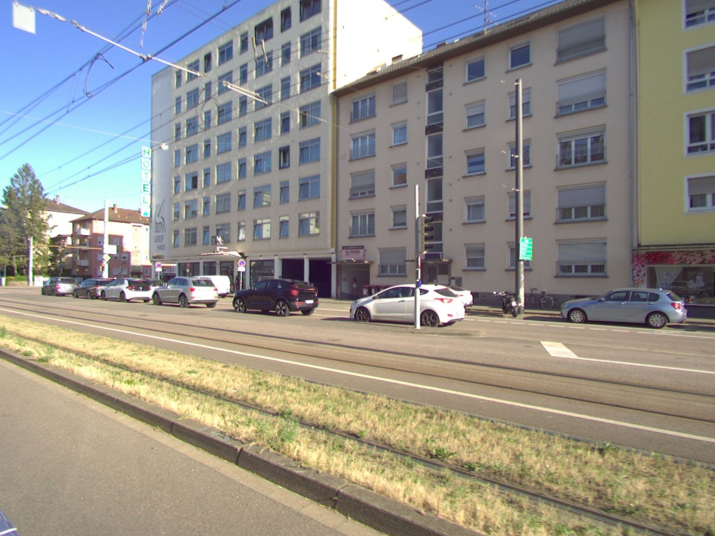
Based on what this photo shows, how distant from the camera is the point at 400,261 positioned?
30530 mm

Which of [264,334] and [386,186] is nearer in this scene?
[264,334]

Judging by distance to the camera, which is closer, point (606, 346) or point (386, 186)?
point (606, 346)

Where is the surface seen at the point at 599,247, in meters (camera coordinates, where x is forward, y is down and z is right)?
(23.24, -0.97, 11.94)

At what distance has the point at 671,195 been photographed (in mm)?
21425

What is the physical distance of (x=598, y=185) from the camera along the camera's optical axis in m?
23.3

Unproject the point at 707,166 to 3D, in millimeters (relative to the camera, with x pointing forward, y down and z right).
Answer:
(20652, -4286, 15178)

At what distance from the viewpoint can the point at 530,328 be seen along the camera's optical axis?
55.9ft

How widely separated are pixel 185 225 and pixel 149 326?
3427 centimetres

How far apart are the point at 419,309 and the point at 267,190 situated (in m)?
26.8

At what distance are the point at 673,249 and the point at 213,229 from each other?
118 ft

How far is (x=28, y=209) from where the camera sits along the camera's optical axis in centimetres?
7127

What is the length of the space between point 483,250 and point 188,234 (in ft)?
105

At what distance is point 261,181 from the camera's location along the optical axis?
1523 inches

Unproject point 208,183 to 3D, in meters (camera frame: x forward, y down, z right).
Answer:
(44.64, -8.27, -15.00)

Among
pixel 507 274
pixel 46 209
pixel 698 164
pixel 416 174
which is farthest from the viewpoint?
pixel 46 209

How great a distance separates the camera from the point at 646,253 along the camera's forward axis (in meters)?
22.0

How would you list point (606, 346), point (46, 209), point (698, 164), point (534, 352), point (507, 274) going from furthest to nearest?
point (46, 209) → point (507, 274) → point (698, 164) → point (606, 346) → point (534, 352)

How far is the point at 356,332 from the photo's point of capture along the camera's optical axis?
1406cm

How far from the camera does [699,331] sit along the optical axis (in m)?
17.2

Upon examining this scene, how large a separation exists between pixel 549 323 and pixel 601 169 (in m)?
8.57

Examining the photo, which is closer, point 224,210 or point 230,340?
point 230,340

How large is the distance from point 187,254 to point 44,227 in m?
45.4
